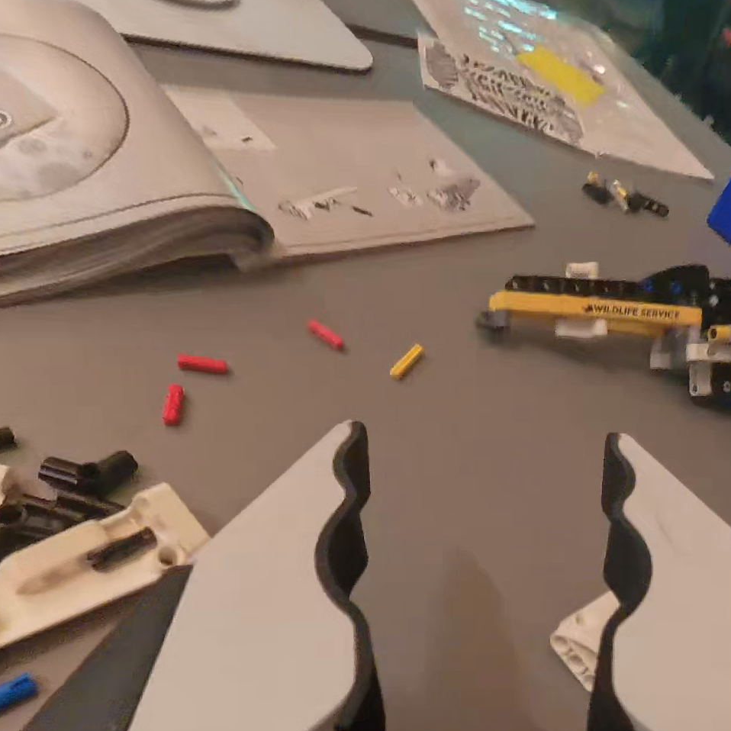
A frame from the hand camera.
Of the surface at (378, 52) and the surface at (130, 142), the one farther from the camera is the surface at (378, 52).
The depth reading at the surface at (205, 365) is 9.2 inches.
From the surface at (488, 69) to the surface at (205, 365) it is 16.9 inches.
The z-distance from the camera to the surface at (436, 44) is 21.7 inches.
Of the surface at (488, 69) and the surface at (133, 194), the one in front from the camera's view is the surface at (133, 194).
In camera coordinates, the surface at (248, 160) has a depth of 13.3 inches.
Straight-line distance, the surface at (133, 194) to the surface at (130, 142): 1.0 inches.
